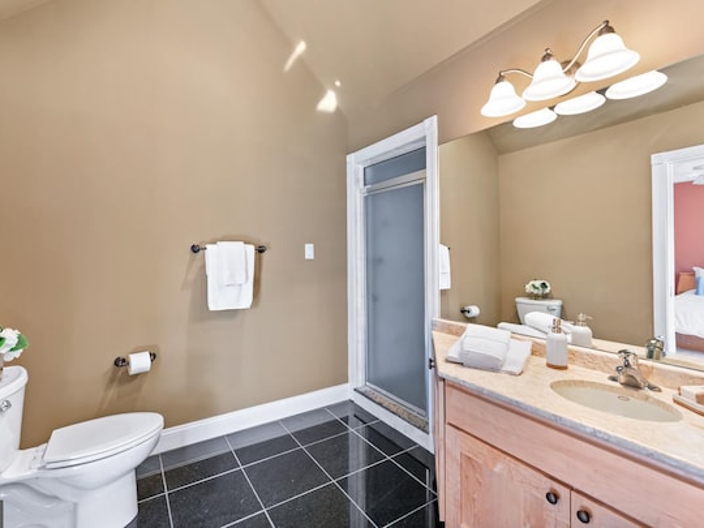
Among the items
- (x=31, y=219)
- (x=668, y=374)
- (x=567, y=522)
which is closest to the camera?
(x=567, y=522)

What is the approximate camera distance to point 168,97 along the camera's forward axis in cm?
204

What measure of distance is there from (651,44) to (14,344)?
2746 mm

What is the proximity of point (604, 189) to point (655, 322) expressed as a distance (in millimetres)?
548

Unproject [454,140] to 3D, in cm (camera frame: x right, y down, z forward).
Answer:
(58, -71, 195)

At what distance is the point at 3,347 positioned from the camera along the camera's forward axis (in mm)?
1274

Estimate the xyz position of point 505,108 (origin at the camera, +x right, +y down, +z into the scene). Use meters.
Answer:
(0.72, -0.74, 1.63)

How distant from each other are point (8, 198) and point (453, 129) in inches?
94.7

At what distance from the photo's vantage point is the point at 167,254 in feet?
6.70

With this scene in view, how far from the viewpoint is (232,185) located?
2.28 m

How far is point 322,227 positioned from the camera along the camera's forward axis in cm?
270

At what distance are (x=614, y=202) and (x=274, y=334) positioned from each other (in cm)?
212

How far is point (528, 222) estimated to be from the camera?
5.62 feet

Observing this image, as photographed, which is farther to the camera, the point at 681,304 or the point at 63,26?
the point at 63,26

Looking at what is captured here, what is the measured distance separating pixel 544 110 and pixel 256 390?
2.41 meters

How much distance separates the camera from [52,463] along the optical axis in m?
1.29

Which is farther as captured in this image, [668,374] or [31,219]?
[31,219]

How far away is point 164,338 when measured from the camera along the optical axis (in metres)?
2.04

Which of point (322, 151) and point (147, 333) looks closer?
point (147, 333)

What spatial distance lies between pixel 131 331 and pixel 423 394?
76.4 inches

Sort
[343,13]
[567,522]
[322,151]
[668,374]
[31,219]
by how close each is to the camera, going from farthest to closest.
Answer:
[322,151]
[343,13]
[31,219]
[668,374]
[567,522]

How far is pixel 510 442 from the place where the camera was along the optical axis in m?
1.12

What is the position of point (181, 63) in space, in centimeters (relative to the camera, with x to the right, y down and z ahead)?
(-110, -129, 209)
